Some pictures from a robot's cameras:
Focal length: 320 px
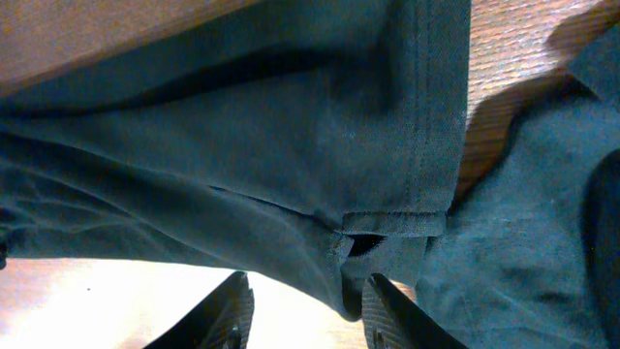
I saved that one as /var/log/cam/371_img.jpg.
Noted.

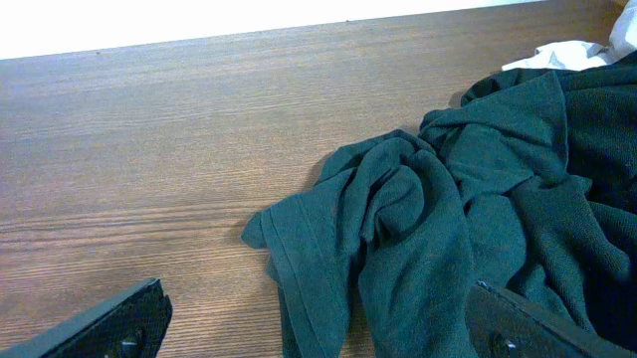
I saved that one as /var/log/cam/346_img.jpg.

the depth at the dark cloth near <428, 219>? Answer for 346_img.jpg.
About 18.2 cm.
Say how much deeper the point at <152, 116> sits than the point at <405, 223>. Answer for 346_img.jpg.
Just about 21.0 cm.
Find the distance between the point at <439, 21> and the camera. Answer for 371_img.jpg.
Somewhere near 12.3 cm.
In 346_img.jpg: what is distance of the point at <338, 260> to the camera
About 20.5 cm.
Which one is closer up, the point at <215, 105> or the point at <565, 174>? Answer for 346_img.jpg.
The point at <565, 174> is nearer.
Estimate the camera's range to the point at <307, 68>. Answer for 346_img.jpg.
Looks like 45.5 cm.
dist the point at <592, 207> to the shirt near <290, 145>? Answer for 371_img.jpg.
It's about 13.8 cm.
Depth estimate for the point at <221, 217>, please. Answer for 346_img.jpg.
The point at <221, 217> sits about 28.1 cm away.
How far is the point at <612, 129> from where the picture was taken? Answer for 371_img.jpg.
12.2 cm or so.
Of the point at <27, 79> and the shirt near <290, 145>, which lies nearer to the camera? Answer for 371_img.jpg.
The shirt near <290, 145> is closest.
